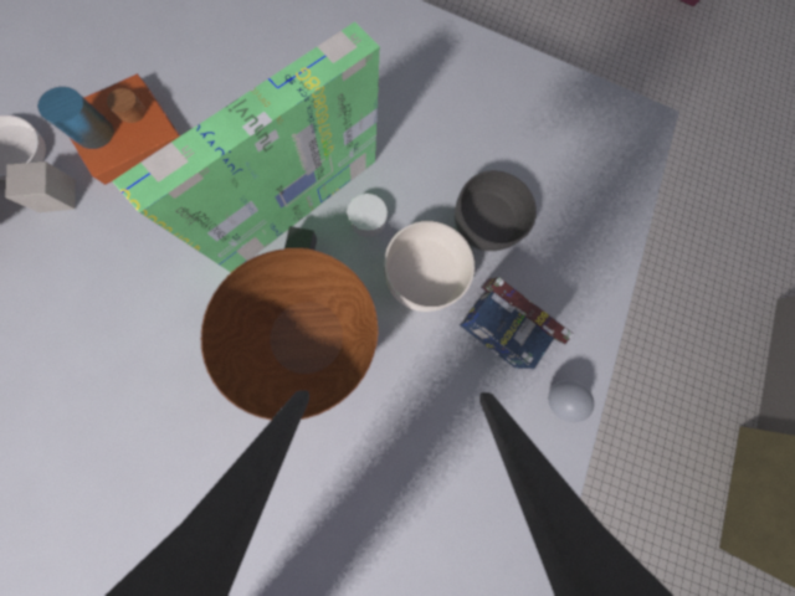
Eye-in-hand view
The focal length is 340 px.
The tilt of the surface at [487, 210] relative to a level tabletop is 0 deg.
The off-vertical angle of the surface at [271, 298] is 37 deg.
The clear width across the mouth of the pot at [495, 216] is 10.2 cm.
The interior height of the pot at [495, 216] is 4.3 cm.
